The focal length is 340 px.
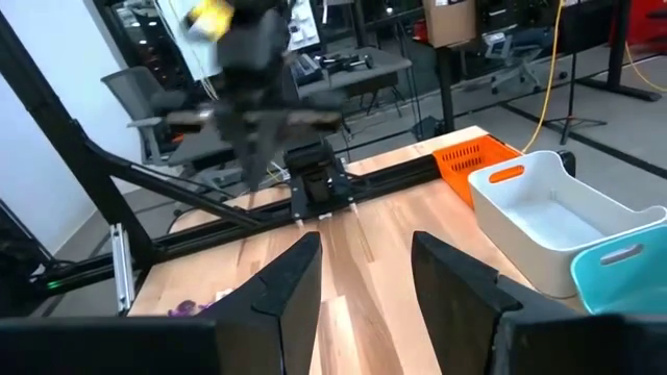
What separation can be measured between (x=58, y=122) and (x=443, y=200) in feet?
2.096

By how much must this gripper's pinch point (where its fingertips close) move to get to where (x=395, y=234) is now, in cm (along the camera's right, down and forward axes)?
(8.1, 6.0, 44.7)

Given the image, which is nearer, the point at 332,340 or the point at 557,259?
the point at 557,259

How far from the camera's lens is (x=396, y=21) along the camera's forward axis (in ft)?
10.719

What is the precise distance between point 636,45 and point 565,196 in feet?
13.007

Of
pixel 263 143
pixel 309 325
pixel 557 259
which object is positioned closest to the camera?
pixel 309 325

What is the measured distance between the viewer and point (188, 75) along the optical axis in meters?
2.978

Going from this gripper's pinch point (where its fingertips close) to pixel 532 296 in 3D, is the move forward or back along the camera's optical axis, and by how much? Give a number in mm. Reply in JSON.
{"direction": "back", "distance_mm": 45}

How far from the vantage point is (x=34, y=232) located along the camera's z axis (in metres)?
2.399

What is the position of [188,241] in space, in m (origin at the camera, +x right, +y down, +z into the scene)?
(-0.306, 0.109, 0.677)

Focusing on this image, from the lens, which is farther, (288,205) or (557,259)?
(288,205)

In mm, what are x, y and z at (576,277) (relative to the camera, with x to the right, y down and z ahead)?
(229, 87, 322)

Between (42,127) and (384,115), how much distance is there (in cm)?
333.4

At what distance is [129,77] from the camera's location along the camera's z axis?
2523 millimetres

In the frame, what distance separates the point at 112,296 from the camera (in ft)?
2.064

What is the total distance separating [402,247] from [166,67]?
11.232 ft

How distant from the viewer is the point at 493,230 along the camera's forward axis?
464mm

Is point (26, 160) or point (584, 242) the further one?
point (26, 160)

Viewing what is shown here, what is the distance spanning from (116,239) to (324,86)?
66.9 cm

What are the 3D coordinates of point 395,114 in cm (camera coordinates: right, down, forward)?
(58.5, -76.8, 354.3)

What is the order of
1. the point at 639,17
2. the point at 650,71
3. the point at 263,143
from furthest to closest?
the point at 639,17, the point at 650,71, the point at 263,143

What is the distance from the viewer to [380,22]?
328.4 cm

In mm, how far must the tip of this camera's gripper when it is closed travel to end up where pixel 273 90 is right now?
257

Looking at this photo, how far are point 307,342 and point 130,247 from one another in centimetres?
67.7

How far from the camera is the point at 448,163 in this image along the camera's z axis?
657mm

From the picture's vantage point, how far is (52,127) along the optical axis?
1.696ft

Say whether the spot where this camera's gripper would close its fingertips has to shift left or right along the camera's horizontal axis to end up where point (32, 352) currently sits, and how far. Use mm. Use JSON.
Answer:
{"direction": "left", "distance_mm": 42}
